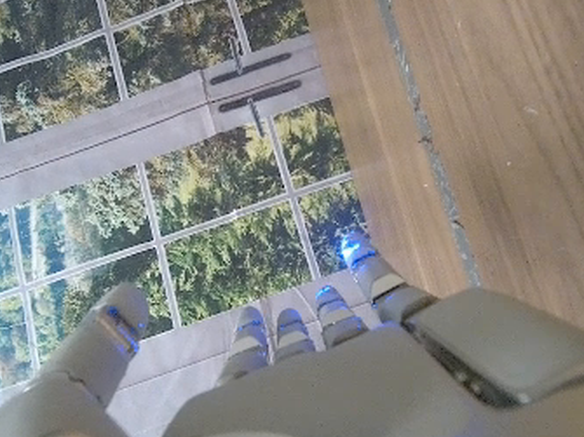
est. distance the surface at (91, 228) to the surface at (147, 220)	3.0 inches
depth of the surface at (98, 255)	20.1 inches
the surface at (91, 228) camera range	20.5 inches
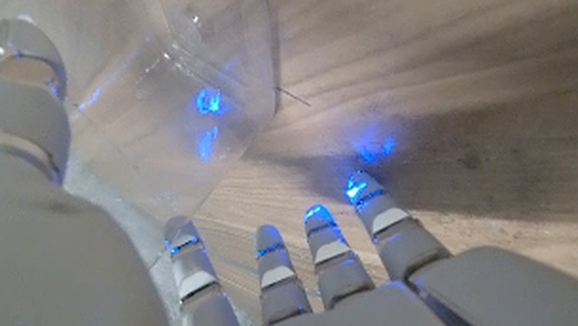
est. distance the surface at (455, 218) to the surface at (216, 29)	3.8 inches
depth of the surface at (451, 203)	5.5 inches
the surface at (480, 126) camera range	4.5 inches
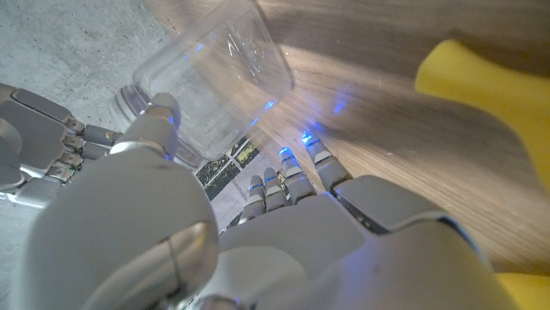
est. distance the surface at (119, 56) to the surface at (499, 234)	33.9 inches
depth of the surface at (491, 183)	3.6 inches
the surface at (452, 172) camera range	4.1 inches
